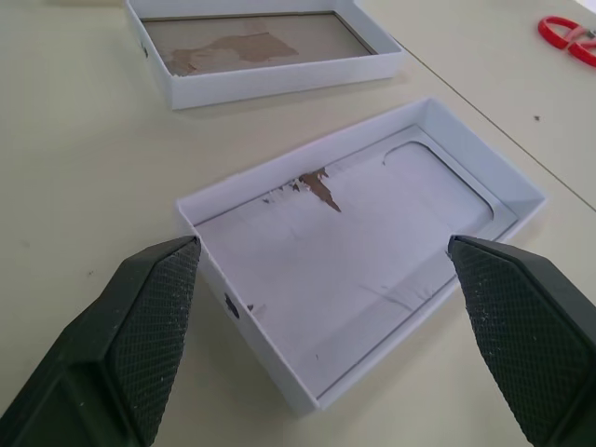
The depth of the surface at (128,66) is 0.232 meters.
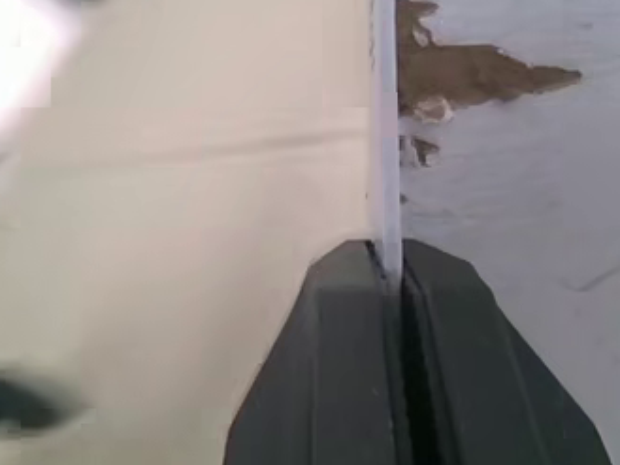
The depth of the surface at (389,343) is 0.074 meters.
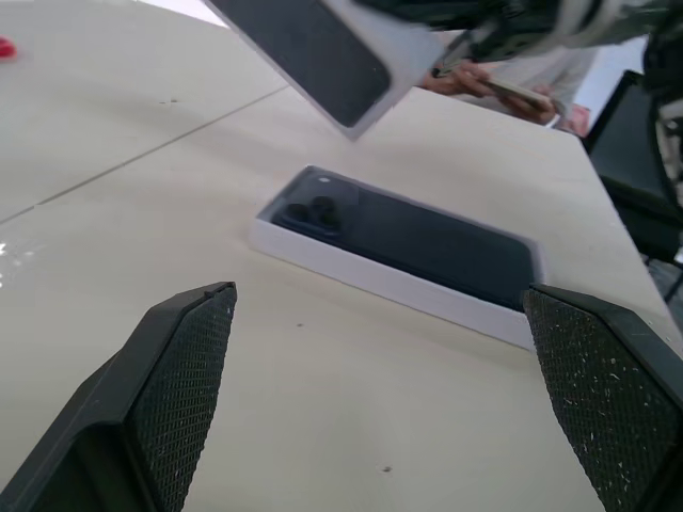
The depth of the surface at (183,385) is 0.072 meters.
